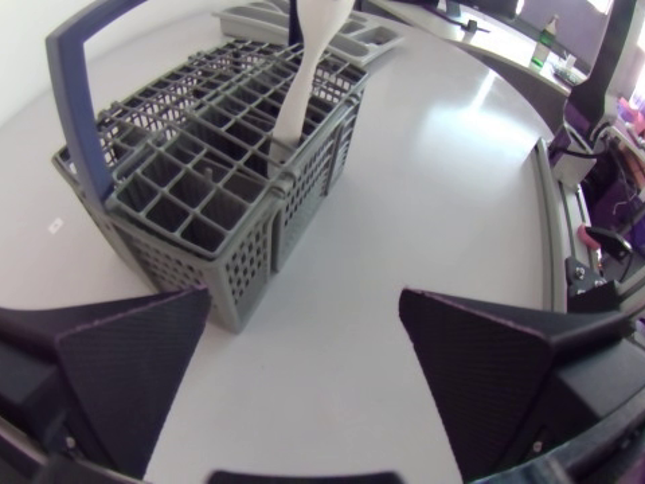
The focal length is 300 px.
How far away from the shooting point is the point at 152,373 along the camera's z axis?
0.206ft

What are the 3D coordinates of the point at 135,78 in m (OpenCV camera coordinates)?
(-0.323, -0.279, 0.399)

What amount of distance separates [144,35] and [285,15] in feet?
1.177

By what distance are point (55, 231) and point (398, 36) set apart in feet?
2.467

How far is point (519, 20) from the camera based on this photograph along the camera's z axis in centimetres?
107.0

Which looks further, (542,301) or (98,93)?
(98,93)

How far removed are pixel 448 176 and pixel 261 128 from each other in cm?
26.9

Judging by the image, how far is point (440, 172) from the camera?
360 mm

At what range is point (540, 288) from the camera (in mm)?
286

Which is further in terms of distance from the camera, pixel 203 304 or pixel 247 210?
pixel 247 210

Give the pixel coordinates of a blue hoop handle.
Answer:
(69, 93)

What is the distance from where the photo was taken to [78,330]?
40 millimetres

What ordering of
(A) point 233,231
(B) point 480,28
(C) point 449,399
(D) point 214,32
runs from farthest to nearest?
(B) point 480,28 > (D) point 214,32 > (A) point 233,231 > (C) point 449,399

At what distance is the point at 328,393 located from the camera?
8.10 inches

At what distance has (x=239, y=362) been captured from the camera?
208mm

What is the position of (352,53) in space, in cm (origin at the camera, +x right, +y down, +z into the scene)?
(6.4, -36.2, 50.6)

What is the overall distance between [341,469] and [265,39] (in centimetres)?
65.9

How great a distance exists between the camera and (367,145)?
36.5 centimetres
